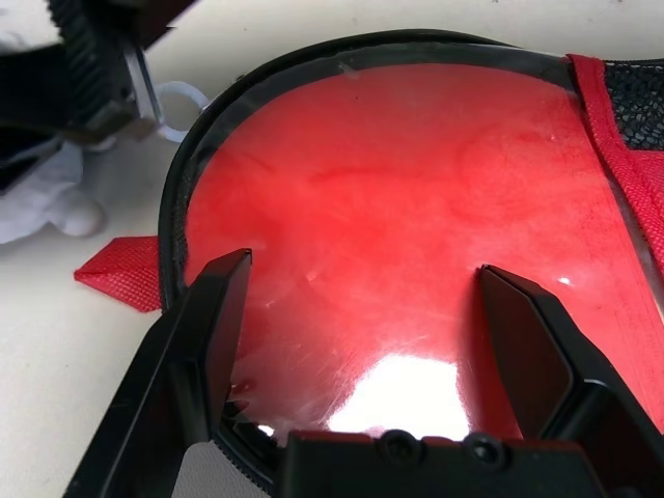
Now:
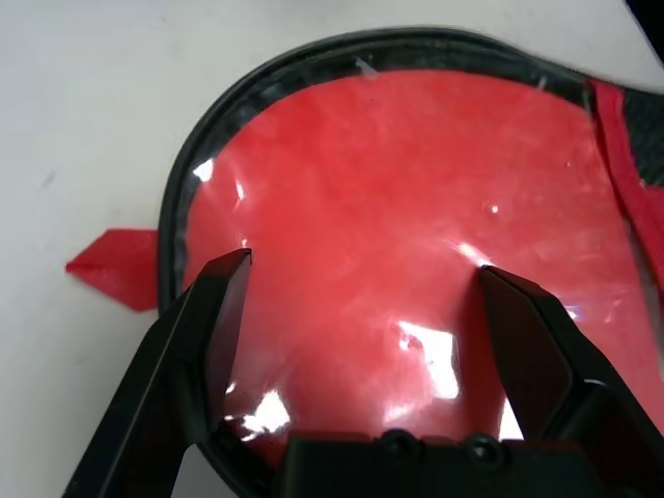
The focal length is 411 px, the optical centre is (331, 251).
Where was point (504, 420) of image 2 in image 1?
hidden
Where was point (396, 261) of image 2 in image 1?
[484, 210]
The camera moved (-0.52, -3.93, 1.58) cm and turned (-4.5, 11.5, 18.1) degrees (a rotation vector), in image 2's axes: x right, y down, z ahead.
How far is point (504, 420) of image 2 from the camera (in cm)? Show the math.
Same point in image 1: hidden, so can't triangulate
Depth by eye ≈ 11.6 cm
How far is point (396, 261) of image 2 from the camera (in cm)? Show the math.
Same point in image 1: (484, 210)
Lens distortion: small
Without the rotation = (484, 210) rotated by (4.5, -11.5, -18.1) degrees = (374, 149)
Shift in y = 149 - 261 = -112 px
Pixels from centre = 149 - 251 = -102 px
Depth = (focal length × move down - pixels from centre × move ahead) / shift = (411 × (-3.93) - (-102) × 1.58) / (-112) = (-1615.23 - (-161.16)) / (-112) = -1454.07 / (-112) = 13.0 cm
